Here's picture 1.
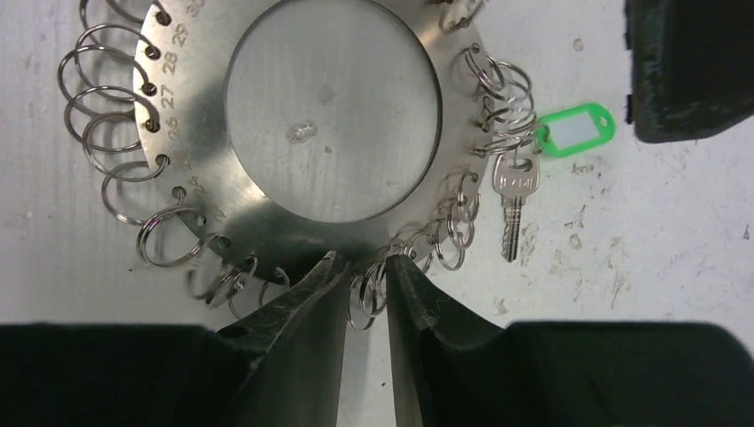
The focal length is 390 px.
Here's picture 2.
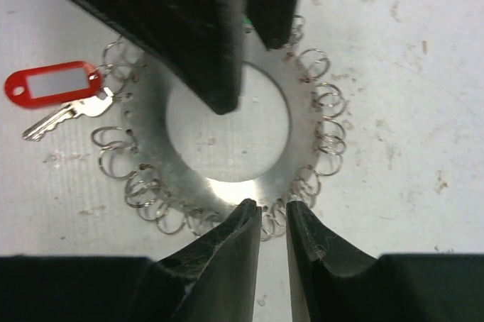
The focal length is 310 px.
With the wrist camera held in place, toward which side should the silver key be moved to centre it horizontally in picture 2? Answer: right
